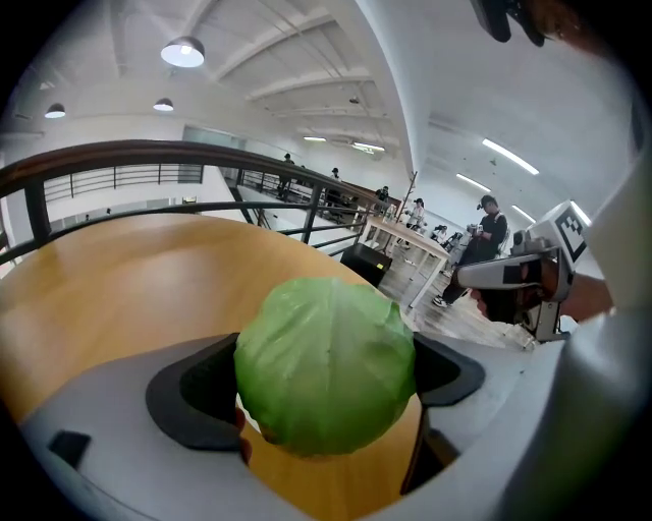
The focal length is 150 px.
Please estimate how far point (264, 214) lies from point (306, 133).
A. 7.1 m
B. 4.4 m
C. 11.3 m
B
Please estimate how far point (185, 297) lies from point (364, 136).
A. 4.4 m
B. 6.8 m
B
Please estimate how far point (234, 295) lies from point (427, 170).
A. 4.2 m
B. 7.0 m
B
